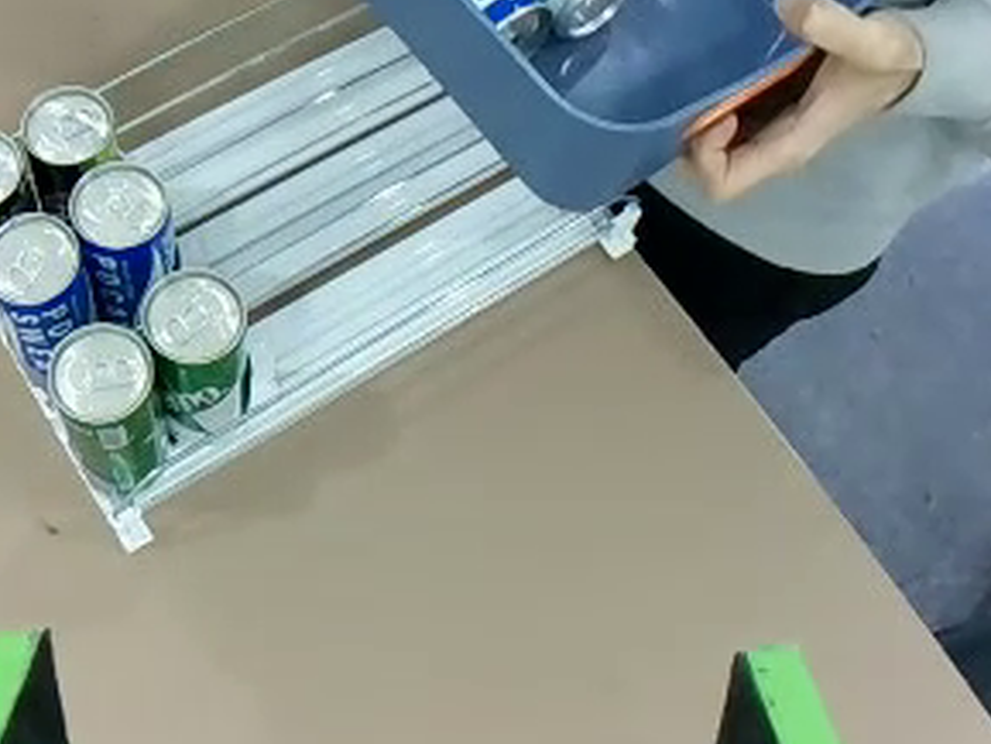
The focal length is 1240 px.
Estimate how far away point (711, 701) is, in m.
0.69
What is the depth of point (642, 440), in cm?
74.9
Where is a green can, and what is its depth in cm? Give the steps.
Pixel: (104, 365)
Edge pixels: (60, 417), (155, 405)
Apparent size = √((155 − 60)² + (417 − 405)²) = 96 px
Actual size ≈ 4.7 cm
Depth = focal length × actual size ÷ apparent size = 1240 × 4.7 ÷ 96 = 60.7 cm
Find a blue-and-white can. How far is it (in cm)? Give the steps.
Pixel: (118, 207)
Edge pixels: (84, 256), (173, 230)
Apparent size = √((173 − 84)² + (256 − 230)²) = 93 px
Actual size ≈ 4.8 cm
Depth = focal length × actual size ÷ apparent size = 1240 × 4.8 ÷ 93 = 64.0 cm
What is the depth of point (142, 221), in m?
0.62
